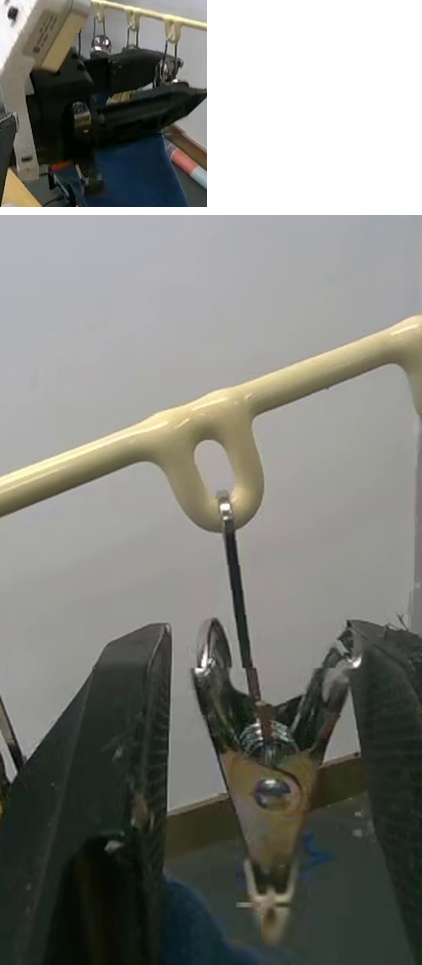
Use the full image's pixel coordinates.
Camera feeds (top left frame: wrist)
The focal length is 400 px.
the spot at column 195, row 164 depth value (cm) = 129
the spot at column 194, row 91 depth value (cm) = 23
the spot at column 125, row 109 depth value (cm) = 22
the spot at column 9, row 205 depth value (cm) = 42
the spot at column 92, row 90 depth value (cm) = 21
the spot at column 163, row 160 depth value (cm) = 29
